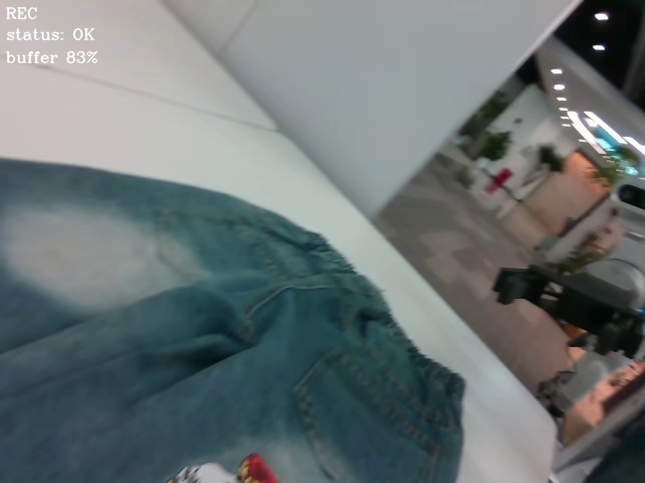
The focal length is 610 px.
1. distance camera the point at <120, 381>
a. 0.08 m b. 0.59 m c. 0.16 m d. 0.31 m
d
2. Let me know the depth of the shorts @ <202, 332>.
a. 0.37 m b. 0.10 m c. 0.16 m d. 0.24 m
a
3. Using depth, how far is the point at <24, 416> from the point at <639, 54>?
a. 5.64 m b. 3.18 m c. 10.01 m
a
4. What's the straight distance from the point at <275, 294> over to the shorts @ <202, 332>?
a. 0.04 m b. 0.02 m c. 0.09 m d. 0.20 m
c
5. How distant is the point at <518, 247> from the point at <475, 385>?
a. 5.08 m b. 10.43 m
a
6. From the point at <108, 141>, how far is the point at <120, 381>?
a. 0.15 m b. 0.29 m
b
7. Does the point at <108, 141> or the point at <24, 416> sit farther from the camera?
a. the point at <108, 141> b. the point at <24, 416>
a
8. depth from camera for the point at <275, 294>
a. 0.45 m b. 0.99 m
a
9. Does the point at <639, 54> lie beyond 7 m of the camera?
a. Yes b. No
b
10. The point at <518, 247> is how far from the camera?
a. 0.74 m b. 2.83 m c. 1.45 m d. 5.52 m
d
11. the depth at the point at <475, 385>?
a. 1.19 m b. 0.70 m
b
